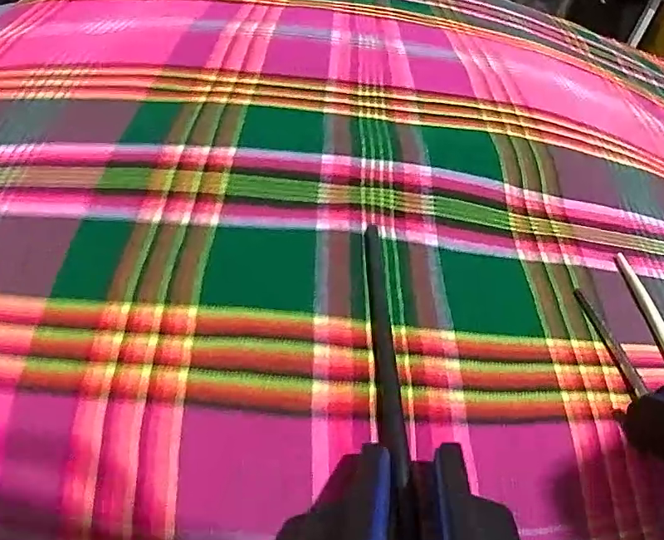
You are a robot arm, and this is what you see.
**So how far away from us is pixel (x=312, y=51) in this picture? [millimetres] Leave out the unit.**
262

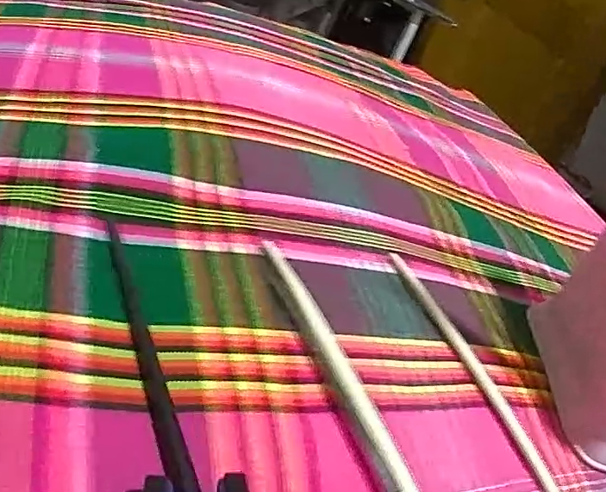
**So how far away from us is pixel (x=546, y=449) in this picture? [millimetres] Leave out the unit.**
193

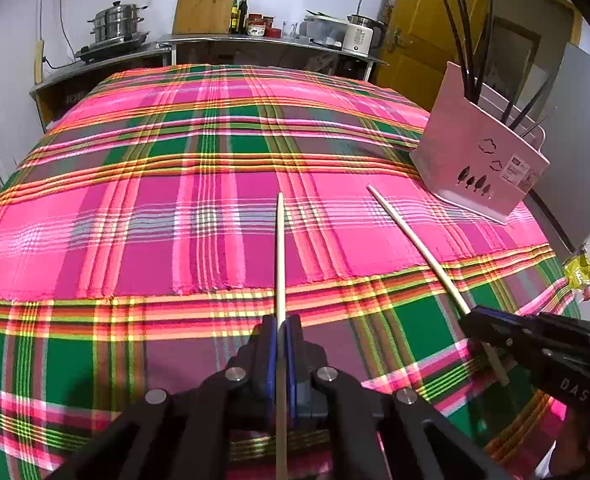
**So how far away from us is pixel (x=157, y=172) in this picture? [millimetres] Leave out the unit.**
184

